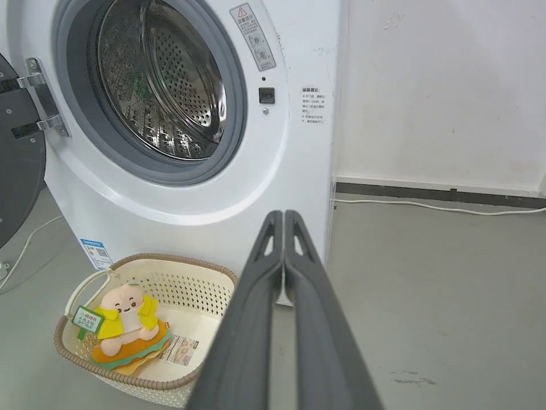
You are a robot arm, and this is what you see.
does the camera sit more than 70 cm from the spot at pixel 99,134
(Y/N) N
Judge whether the spot at pixel 54,37 lies more than 21 cm away from the camera. (Y/N) Y
What depth would a depth sensor at the camera report for the spot at pixel 115,352? No need to be exact. 50 cm
depth from camera for the spot at pixel 221,180
No need to be exact. 49 cm
